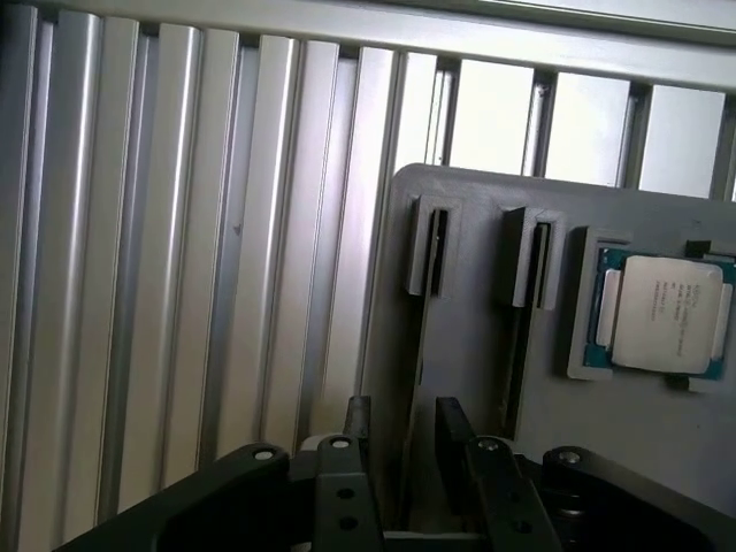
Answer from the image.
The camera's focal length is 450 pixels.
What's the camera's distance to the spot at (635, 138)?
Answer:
around 18.8 centimeters
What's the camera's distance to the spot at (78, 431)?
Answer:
around 18.8 centimeters
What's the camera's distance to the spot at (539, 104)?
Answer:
around 18.8 centimeters
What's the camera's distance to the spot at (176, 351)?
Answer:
around 18.8 centimeters
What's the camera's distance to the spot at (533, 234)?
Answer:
around 15.6 centimeters
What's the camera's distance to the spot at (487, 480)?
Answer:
around 9.0 centimeters
